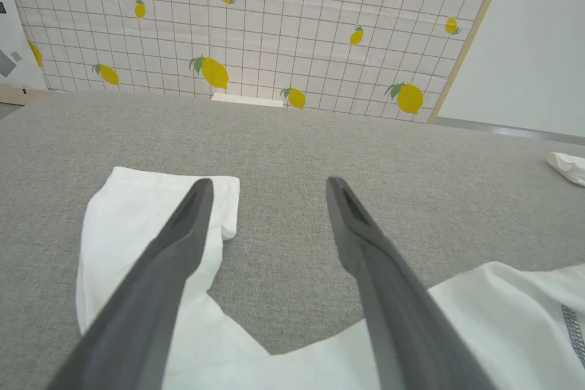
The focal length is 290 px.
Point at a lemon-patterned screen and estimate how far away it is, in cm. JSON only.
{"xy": [247, 29], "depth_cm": 78.3}
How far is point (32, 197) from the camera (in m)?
0.230
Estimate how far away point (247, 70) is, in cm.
85.2
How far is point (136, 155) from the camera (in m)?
0.278
